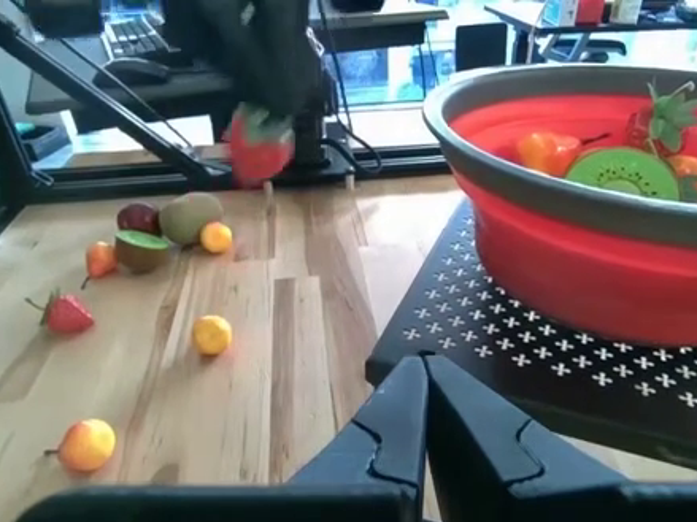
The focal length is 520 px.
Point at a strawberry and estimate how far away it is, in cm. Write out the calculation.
Position in the image: (65, 318)
Endpoints: (40, 324), (79, 300)
Size in pixels = sqrt((79 - 40)^2 + (324 - 300)^2) = 46 px
True size: about 3.7 cm
Depth = focal length * true size / size in pixels = 520 * 3.7 / 46 = 41.8 cm
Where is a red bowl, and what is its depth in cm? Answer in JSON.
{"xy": [654, 272], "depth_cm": 17.0}
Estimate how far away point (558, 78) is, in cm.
29.9
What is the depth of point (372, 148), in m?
0.736
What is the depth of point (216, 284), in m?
0.501
